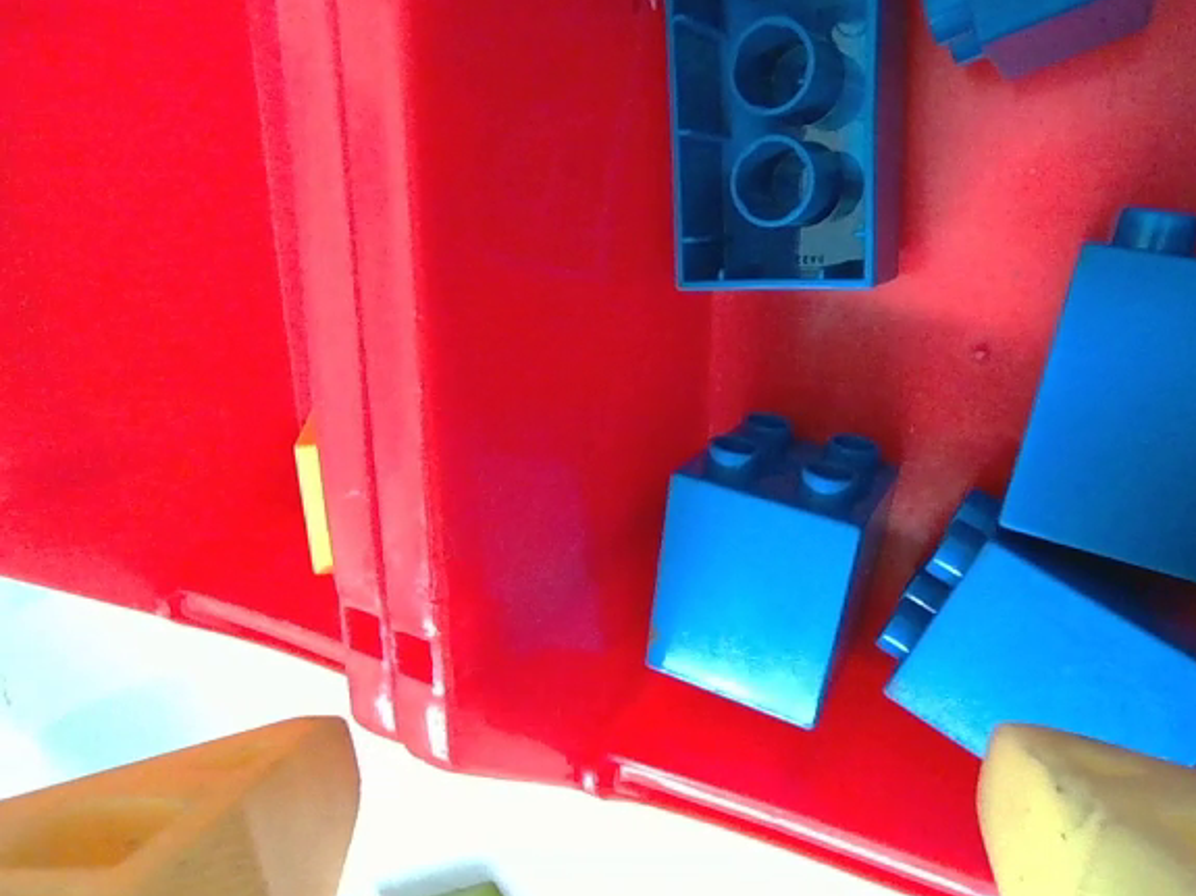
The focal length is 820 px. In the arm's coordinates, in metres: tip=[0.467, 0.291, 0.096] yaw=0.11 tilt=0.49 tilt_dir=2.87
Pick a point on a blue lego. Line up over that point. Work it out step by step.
Blue lego: at (770, 543)
Spot straight below the gripper: (788, 612)
Gap right in the image ≈ -0.003 m
Gap up in the image ≈ 0.011 m
Image right, in the arm's axes = (cos(yaw), sin(yaw)) = (cos(0.11), sin(0.11)) = (0.994, 0.110)
Image up, in the arm's axes = (-sin(yaw), cos(yaw)) = (-0.110, 0.994)
Move = gap right * image right + gap up * image up = -0.003 * (0.994, 0.110) + 0.011 * (-0.110, 0.994) = (-0.004, 0.011) m
Goal = tip + move = (0.467, 0.291) + (-0.004, 0.011) = (0.463, 0.302) m
Distance to move = sqrt((-0.004)^2 + 0.011^2) = 0.012 m
Lined up to begin with (within 0.02 m)? 0.012 < 0.02, so yes
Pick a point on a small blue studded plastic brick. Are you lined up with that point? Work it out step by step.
Small blue studded plastic brick: at (1024, 19)
Spot straight below the gripper: (788, 612)
Gap right in the image ≈ 0.024 m
Gap up in the image ≈ 0.084 m
Image right, in the arm's axes = (cos(yaw), sin(yaw)) = (cos(0.11), sin(0.11)) = (0.994, 0.110)
Image up, in the arm's axes = (-sin(yaw), cos(yaw)) = (-0.110, 0.994)
Move = gap right * image right + gap up * image up = 0.024 * (0.994, 0.110) + 0.084 * (-0.110, 0.994) = (0.015, 0.086) m
Goal = tip + move = (0.467, 0.291) + (0.015, 0.086) = (0.482, 0.377) m
Distance to move = sqrt(0.015^2 + 0.086^2) = 0.087 m
Lined up (within 0.02 m)? 0.087 >= 0.02, so no
